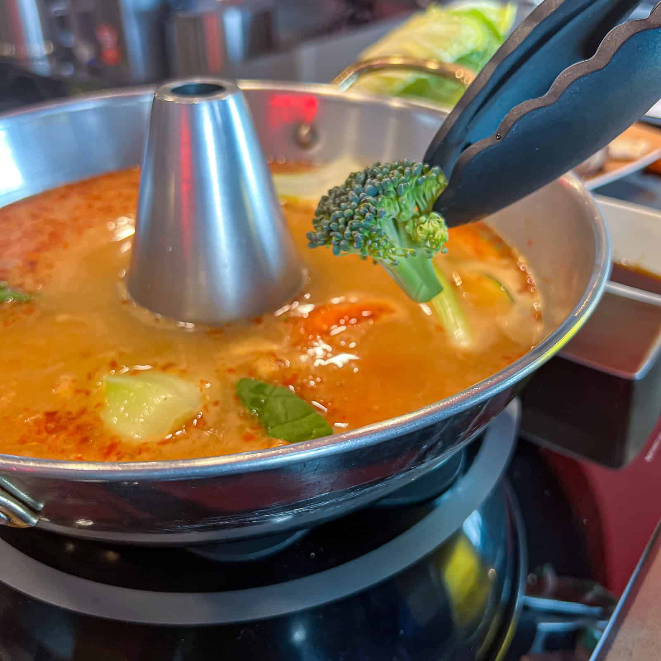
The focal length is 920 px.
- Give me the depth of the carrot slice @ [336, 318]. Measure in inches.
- approximately 14.7 inches
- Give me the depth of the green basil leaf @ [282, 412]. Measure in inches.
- approximately 12.6 inches
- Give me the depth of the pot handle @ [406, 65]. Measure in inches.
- approximately 18.2 inches
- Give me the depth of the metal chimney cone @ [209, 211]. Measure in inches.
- approximately 14.1 inches
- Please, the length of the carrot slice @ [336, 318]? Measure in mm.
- approximately 41 millimeters
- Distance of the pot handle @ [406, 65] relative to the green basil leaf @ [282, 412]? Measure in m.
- approximately 0.222 meters
